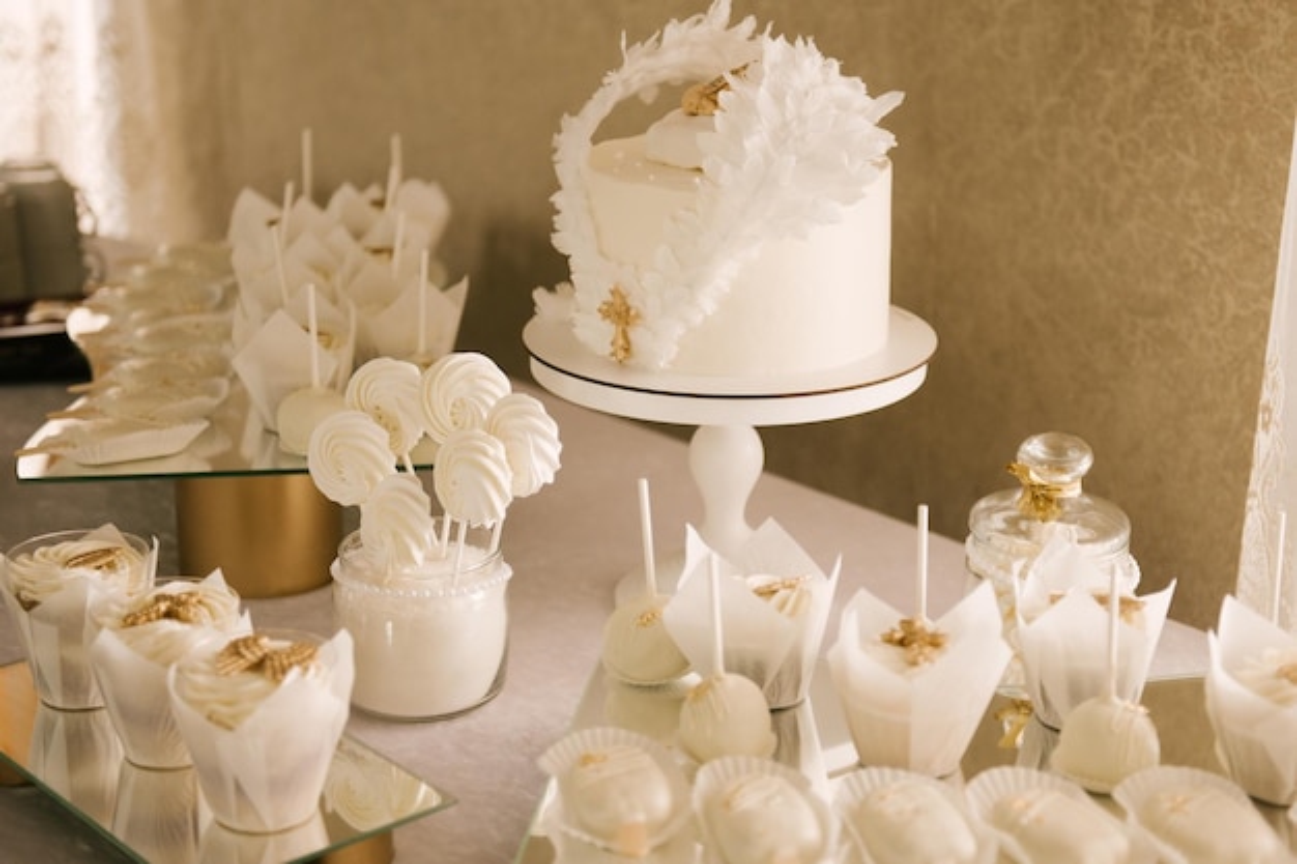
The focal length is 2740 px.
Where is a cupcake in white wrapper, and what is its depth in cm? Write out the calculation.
Position in the image: (264, 724)
Endpoints: (241, 829), (282, 630)
Apparent size = sqrt((282 - 241)^2 + (829 - 630)^2) = 203 px
Actual size: about 10.0 cm
Depth = focal length * actual size / apparent size = 2740 * 10.0 / 203 = 135.0 cm
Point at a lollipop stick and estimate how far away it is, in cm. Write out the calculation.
Position in the image: (1113, 632)
Endpoints: (1111, 699), (1115, 568)
Apparent size = sqrt((1115 - 1111)^2 + (699 - 568)^2) = 131 px
Actual size: about 6.6 cm
Depth = focal length * actual size / apparent size = 2740 * 6.6 / 131 = 138.0 cm
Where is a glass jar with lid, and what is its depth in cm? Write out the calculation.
Position in the image: (1045, 521)
Endpoints: (968, 570), (1088, 494)
Apparent size = sqrt((1088 - 968)^2 + (570 - 494)^2) = 142 px
Actual size: about 8.2 cm
Depth = focal length * actual size / apparent size = 2740 * 8.2 / 142 = 158.2 cm
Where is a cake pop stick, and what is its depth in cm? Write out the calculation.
Position in the image: (647, 539)
Endpoints: (643, 477), (651, 595)
Apparent size = sqrt((651 - 643)^2 + (595 - 477)^2) = 118 px
Actual size: about 6.4 cm
Depth = focal length * actual size / apparent size = 2740 * 6.4 / 118 = 148.6 cm
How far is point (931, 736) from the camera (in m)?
1.400
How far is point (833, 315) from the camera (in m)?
1.600
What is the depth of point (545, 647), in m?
1.670
